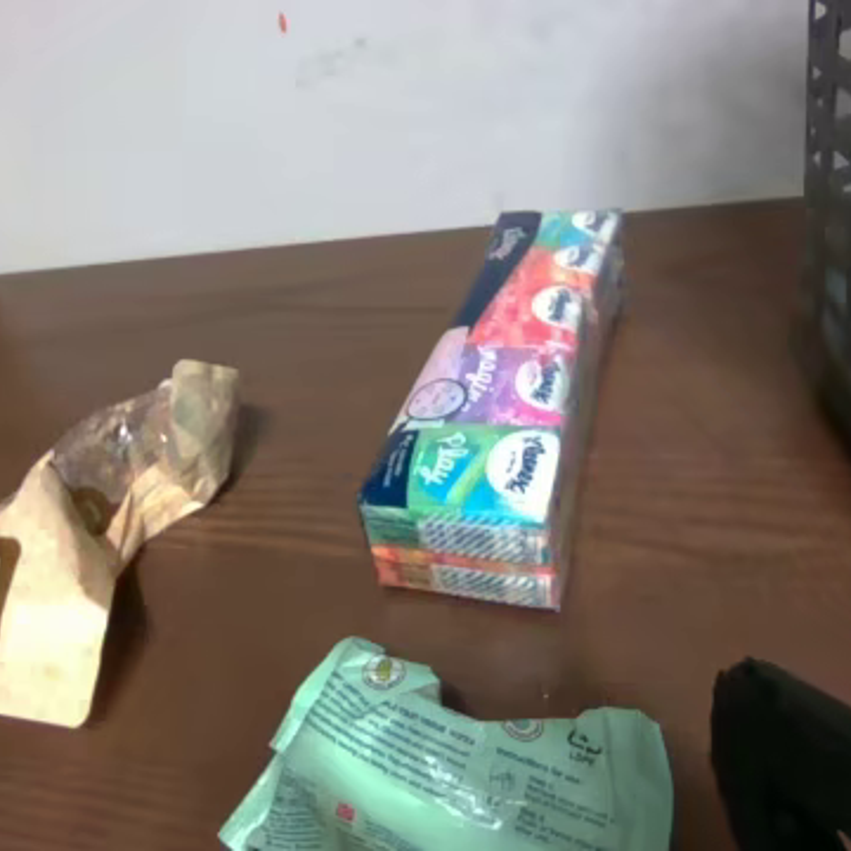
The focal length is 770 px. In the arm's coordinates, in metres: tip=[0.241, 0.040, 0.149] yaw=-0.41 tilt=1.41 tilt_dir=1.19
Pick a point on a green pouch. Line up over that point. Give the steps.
Green pouch: pixel (452, 769)
Spot straight below the gripper: below the image
Gap right in the image ≈ 0.010 m
Gap up in the image ≈ 0.051 m
Image right, in the arm's axes = (cos(yaw), sin(yaw)) = (cos(-0.41), sin(-0.41)) = (0.917, -0.399)
Image up, in the arm's axes = (-sin(yaw), cos(yaw)) = (0.399, 0.917)
Move = gap right × image right + gap up × image up = 0.010 × (0.917, -0.399) + 0.051 × (0.399, 0.917) = (0.030, 0.043) m
Target = tip + move = (0.241, 0.040) + (0.030, 0.043) = (0.271, 0.083) m
Distance to move = √(0.030² + 0.043²) = 0.052 m
Lined up already (within 0.02 m)? 0.052 ≥ 0.02, so no
